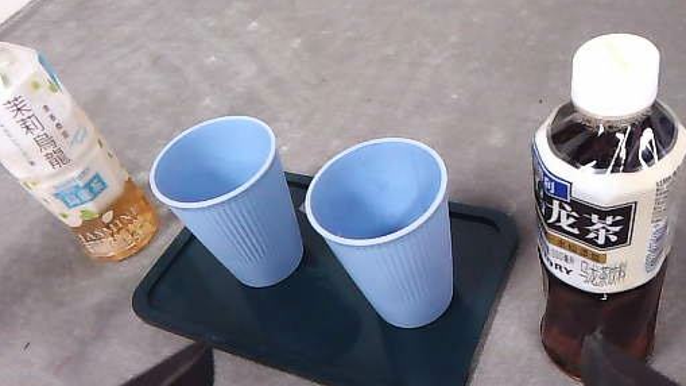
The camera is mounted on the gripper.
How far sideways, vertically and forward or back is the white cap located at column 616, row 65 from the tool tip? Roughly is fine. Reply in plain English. 8 cm to the right, 4 cm up and 12 cm forward, relative to the hand.
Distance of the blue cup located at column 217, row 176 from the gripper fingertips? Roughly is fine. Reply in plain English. The blue cup located at column 217, row 176 is 34 cm away.
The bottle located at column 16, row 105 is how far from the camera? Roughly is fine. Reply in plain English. Maybe 38 cm.
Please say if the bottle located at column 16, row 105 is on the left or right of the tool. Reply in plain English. My answer: left.
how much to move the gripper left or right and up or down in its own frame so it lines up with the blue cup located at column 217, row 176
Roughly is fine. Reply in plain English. In the gripper frame, pointing the fingers straight at the blue cup located at column 217, row 176 calls for a shift of 13 cm to the left and 6 cm down.
